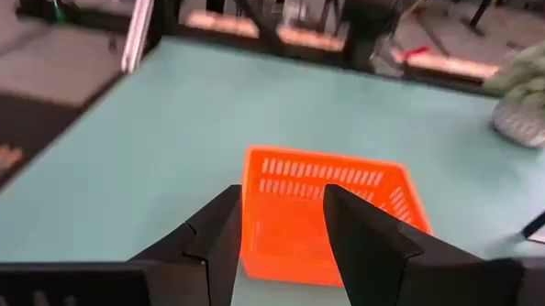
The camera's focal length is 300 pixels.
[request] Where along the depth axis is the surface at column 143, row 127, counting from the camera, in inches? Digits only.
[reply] 14.0
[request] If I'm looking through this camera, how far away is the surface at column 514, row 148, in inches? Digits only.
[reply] 17.4
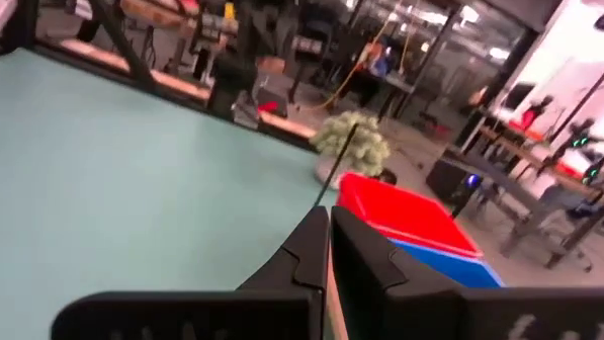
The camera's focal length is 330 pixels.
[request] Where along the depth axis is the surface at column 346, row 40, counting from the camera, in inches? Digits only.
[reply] 138.9
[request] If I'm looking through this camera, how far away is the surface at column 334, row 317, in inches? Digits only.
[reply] 13.1
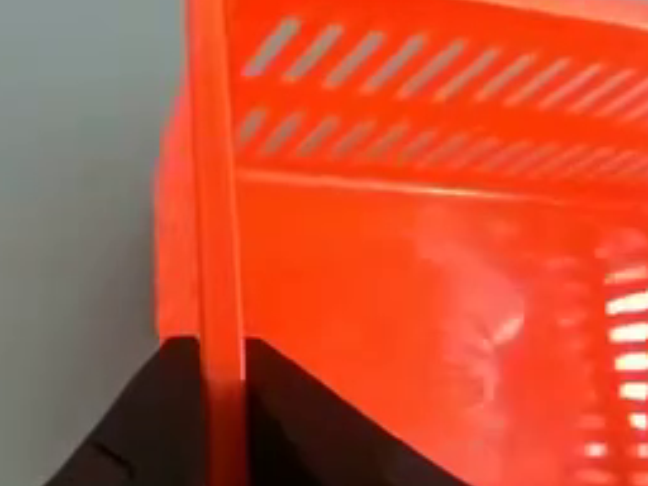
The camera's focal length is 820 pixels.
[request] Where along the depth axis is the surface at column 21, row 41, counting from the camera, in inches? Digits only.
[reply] 6.1
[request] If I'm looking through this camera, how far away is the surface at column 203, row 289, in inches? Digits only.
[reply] 3.8
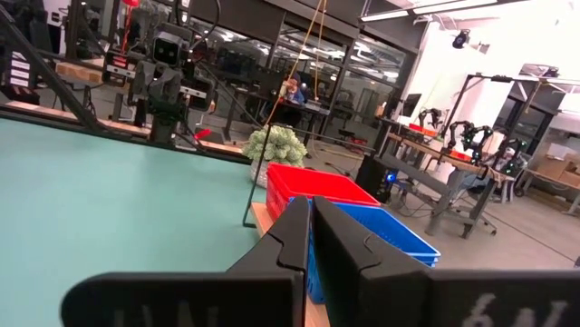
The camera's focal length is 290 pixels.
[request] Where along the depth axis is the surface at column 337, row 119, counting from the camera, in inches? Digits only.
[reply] 165.7
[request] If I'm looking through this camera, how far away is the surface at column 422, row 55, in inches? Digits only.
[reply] 160.4
